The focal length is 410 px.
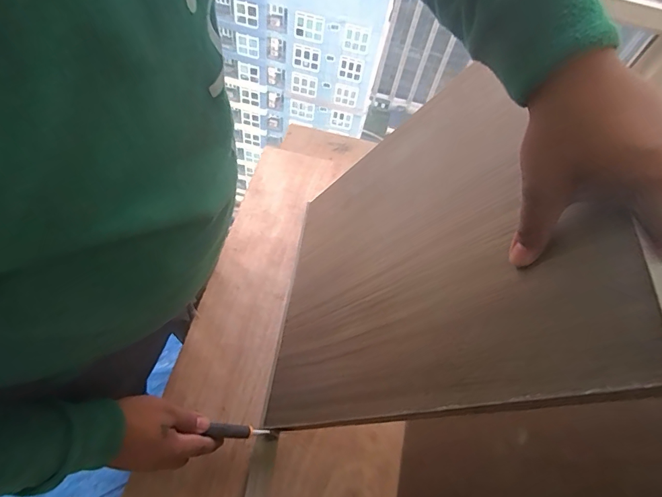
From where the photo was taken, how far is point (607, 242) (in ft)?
0.849

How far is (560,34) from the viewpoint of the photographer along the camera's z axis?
241 mm

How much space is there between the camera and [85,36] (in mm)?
161

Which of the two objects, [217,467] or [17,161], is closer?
[17,161]

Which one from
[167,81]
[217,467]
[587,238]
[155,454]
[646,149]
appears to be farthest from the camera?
[217,467]

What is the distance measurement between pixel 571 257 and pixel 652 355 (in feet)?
0.262

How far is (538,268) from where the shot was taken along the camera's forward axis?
297 millimetres

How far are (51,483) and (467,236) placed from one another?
1.416 feet

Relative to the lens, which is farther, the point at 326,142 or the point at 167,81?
the point at 326,142

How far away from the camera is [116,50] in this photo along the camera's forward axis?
172 mm

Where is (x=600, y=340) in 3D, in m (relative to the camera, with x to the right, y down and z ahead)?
(0.158, 0.054, 0.244)

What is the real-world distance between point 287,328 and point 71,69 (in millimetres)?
496

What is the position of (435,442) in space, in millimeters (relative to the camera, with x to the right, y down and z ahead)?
(128, 239, 508)

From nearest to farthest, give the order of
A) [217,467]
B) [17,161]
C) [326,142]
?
[17,161]
[217,467]
[326,142]

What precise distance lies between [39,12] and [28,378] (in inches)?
10.48

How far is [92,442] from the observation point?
36.9 centimetres

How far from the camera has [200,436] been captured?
1.531ft

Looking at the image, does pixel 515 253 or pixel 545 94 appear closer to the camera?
pixel 545 94

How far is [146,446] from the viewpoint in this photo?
1.367 ft

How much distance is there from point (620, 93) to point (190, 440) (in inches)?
19.33

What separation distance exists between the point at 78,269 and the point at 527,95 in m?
0.294

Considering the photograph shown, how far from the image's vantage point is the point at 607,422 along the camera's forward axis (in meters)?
0.317

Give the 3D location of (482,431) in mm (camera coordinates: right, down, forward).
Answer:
(160, 194, 439)
